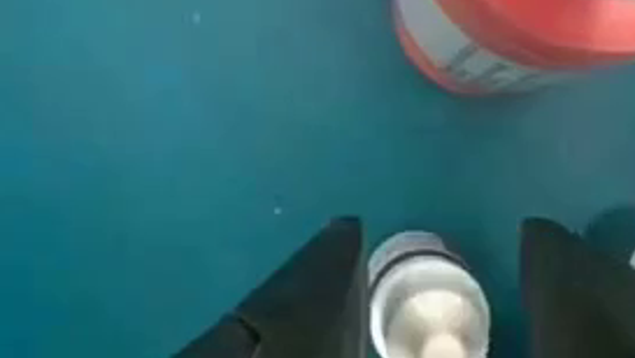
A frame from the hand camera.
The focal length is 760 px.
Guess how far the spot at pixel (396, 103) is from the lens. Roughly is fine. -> 145 millimetres
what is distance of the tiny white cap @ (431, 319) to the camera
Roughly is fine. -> 107 millimetres
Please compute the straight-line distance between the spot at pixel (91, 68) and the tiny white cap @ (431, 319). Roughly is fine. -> 84 millimetres
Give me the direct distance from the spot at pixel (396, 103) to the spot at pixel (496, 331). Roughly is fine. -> 48 millimetres
